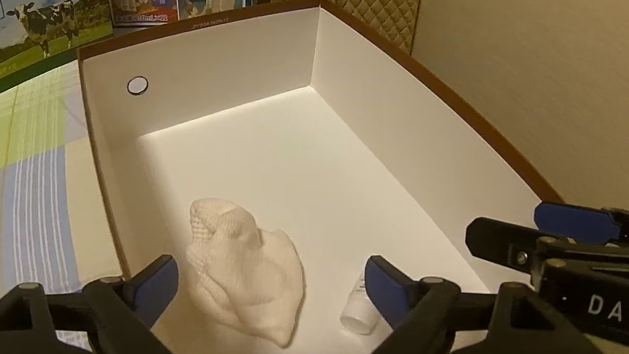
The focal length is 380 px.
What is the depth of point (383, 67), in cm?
31.2
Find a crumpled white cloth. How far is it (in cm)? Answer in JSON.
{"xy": [246, 278], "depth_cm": 23.2}
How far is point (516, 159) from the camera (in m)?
0.22
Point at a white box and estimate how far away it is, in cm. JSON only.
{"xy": [203, 77], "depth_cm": 35.2}
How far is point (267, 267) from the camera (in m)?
0.25
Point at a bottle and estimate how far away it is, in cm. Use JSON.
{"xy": [358, 306], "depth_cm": 23.9}
